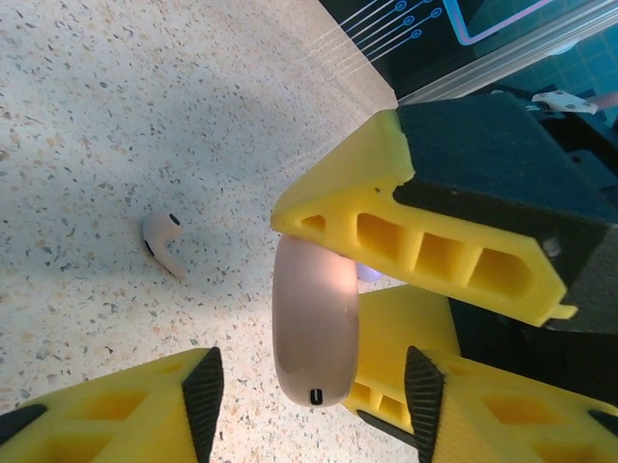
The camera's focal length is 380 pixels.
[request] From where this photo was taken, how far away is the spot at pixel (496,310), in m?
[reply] 0.073 meters.
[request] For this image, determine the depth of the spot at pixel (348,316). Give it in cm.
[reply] 8.4 centimeters.
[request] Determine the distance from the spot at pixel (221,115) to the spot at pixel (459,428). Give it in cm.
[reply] About 22.3 centimeters.
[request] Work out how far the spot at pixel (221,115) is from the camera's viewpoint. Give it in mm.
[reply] 240 millimeters, roughly.
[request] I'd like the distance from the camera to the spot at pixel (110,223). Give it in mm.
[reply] 152 millimeters from the camera.
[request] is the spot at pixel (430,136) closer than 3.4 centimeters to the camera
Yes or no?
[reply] No
